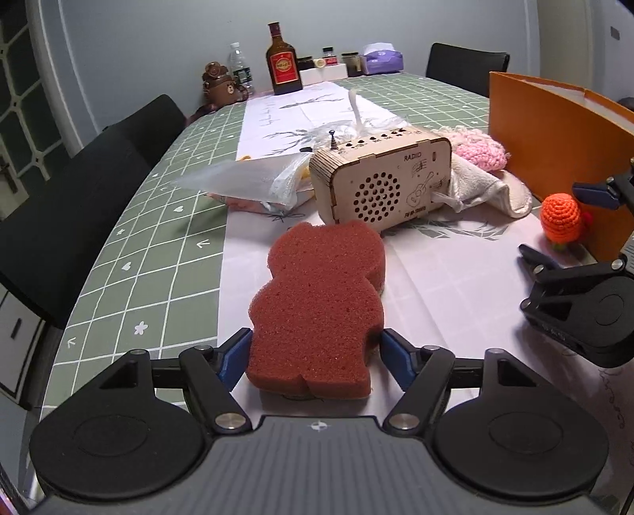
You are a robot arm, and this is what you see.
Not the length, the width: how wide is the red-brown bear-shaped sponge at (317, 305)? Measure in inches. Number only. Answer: 2.8
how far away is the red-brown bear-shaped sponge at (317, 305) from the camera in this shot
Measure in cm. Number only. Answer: 15.1
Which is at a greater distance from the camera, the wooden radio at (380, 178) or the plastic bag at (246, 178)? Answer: plastic bag
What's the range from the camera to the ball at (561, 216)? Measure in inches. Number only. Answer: 6.7
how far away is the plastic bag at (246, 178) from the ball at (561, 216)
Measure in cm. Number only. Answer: 27.3
